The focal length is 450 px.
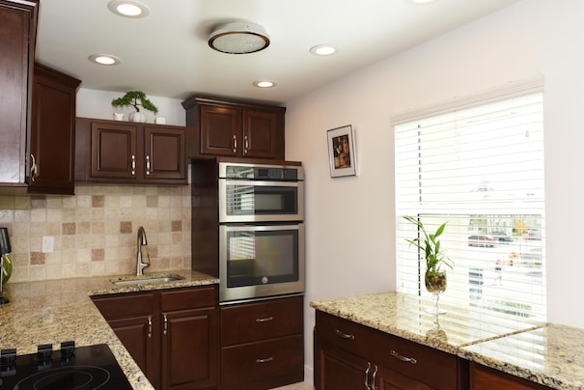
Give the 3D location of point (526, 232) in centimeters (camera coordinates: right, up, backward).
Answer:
(111, -18, -215)

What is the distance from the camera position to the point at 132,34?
2.46 metres

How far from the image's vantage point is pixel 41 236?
337cm

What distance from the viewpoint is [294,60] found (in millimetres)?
2921

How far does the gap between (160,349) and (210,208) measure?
3.58ft

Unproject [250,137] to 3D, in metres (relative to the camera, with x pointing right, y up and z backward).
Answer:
(-0.36, 0.49, -3.87)

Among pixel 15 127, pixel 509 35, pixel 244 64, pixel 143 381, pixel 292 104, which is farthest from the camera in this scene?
pixel 292 104

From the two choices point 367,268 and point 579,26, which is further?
point 367,268

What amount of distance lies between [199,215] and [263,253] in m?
0.65

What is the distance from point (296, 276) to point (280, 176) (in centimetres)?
84

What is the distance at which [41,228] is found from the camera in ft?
11.1

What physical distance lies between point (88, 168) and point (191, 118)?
93 centimetres

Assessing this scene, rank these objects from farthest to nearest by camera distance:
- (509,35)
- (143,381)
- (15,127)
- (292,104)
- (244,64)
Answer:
1. (292,104)
2. (244,64)
3. (509,35)
4. (15,127)
5. (143,381)

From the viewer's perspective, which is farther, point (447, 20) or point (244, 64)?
point (244, 64)

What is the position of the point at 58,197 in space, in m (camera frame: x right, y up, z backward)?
(-1.80, -0.02, -3.45)

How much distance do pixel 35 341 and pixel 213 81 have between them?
86.3 inches

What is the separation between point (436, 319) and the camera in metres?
2.14

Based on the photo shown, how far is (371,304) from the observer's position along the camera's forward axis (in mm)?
2457

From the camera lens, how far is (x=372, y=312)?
2.27 meters

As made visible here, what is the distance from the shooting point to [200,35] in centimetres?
248

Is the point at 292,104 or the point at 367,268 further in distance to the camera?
the point at 292,104

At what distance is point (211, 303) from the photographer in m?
3.39

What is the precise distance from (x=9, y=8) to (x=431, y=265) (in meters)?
2.17
